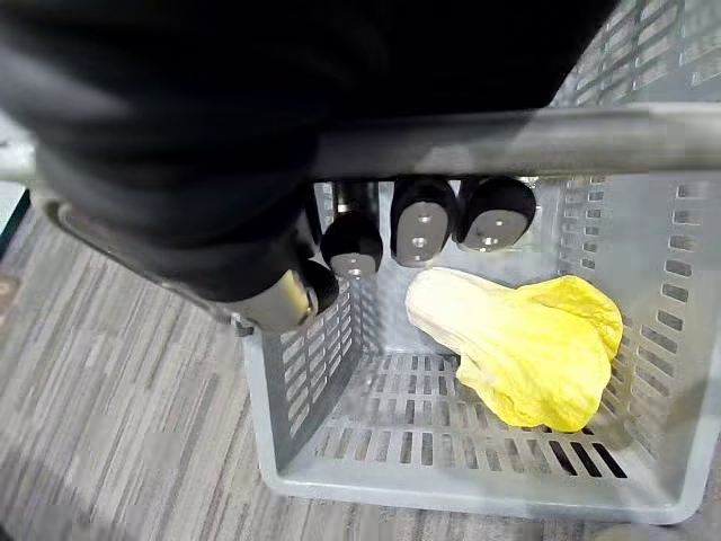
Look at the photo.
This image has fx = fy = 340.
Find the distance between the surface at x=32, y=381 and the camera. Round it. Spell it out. one hundred two centimetres
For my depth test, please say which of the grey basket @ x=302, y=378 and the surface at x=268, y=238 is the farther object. the grey basket @ x=302, y=378
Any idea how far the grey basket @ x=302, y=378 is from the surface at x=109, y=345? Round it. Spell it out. ninety-seven centimetres
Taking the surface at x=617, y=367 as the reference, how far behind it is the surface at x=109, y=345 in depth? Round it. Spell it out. seventy-two centimetres
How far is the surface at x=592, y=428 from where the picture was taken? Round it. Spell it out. twenty-four centimetres
